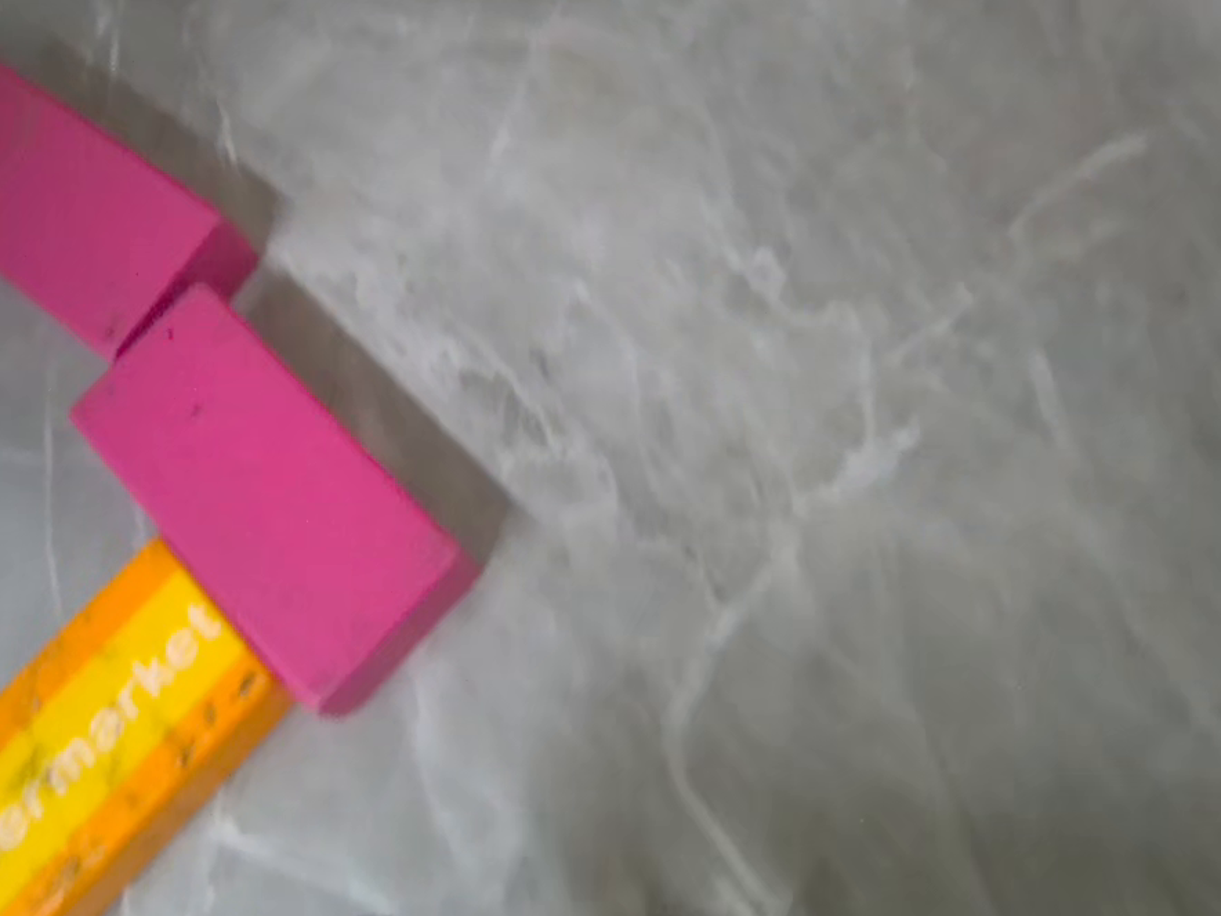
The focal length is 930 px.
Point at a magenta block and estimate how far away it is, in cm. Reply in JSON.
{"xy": [53, 202], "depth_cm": 15.4}
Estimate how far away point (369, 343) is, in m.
0.155
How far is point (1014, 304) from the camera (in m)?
0.143
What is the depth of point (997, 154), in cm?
15.1
